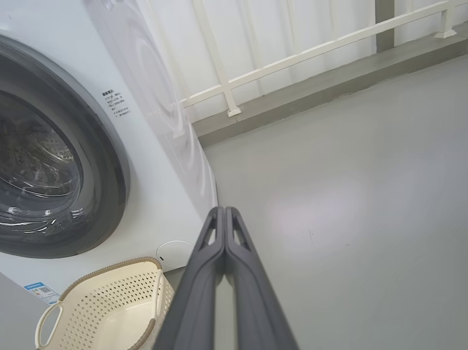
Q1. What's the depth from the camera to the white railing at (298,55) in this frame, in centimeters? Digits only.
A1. 111.0

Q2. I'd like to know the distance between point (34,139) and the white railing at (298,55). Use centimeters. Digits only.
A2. 107.5

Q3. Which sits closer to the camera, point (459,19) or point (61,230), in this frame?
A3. point (61,230)

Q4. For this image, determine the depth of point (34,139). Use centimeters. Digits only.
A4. 43.4

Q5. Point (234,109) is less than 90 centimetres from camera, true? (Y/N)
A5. N

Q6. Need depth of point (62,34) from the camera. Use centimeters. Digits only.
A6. 31.6

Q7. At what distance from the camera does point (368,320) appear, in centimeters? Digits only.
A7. 41.8

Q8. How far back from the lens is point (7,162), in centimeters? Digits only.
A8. 47.0

